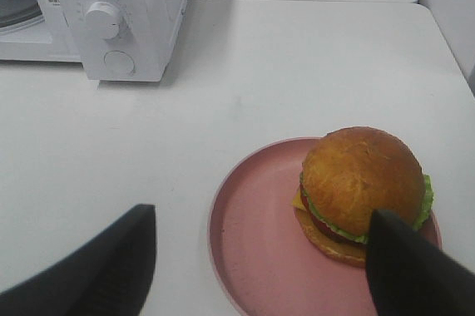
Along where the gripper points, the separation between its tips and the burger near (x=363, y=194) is 17.5 centimetres.
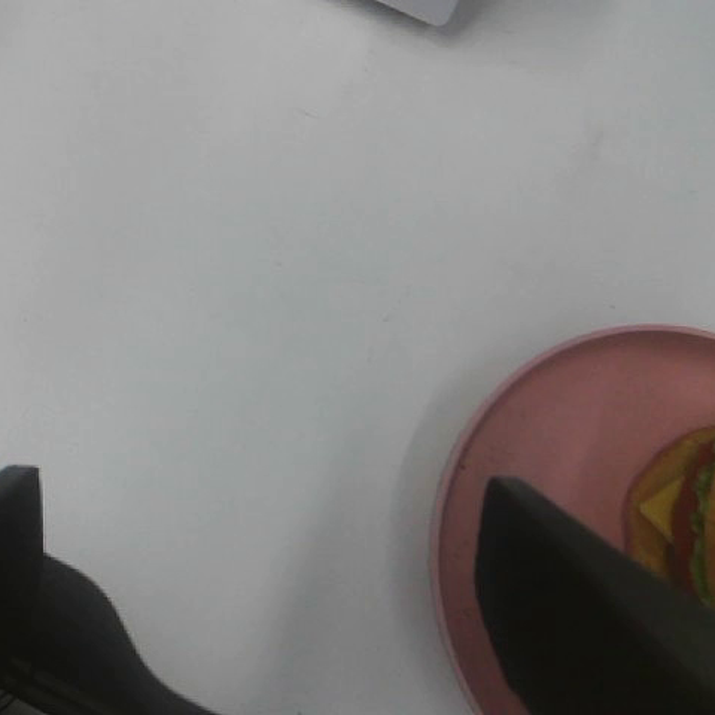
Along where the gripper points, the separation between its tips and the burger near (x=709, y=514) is 12.5 centimetres.
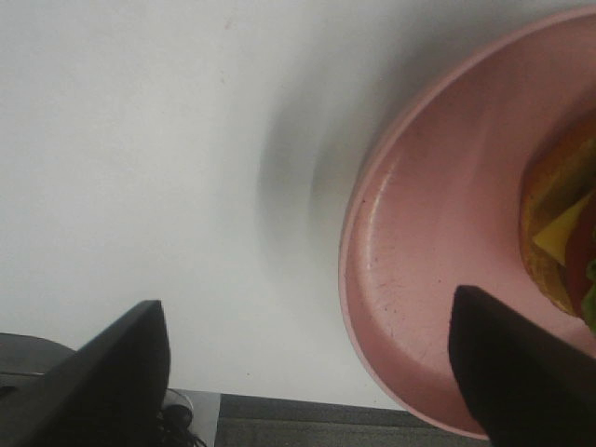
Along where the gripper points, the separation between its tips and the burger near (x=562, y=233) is 7.8 centimetres.
